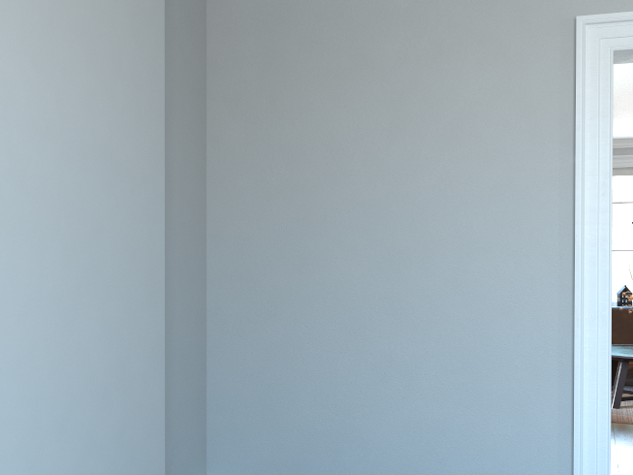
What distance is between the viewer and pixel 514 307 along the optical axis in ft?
10.9

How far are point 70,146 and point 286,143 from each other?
1461 mm

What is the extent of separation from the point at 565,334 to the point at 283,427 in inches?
47.8

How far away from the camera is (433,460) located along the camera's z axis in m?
3.40

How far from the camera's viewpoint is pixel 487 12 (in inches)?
134

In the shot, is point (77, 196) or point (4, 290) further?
point (77, 196)

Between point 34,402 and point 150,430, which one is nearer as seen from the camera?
point 34,402

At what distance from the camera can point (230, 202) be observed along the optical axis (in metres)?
3.71

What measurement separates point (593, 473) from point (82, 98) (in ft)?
7.43

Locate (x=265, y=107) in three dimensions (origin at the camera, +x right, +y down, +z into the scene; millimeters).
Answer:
(-218, -551, 3671)

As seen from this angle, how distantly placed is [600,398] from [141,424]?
1.71 meters

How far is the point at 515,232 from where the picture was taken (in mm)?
3337

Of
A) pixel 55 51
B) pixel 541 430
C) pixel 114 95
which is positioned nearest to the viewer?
pixel 55 51

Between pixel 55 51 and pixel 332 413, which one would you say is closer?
pixel 55 51

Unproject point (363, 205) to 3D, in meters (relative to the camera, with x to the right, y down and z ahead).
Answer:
(0.19, -0.13, 3.53)

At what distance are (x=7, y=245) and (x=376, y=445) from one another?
1934 millimetres

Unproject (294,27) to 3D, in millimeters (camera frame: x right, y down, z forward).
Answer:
(-94, -876, 3643)

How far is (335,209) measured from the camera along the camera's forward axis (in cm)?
356

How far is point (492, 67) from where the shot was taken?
3.39 metres

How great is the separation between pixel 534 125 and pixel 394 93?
572 mm

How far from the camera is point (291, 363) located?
3.60 metres

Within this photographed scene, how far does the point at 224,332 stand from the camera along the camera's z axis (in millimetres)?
3694

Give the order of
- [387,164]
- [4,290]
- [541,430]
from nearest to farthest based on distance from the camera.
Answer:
[4,290] → [541,430] → [387,164]
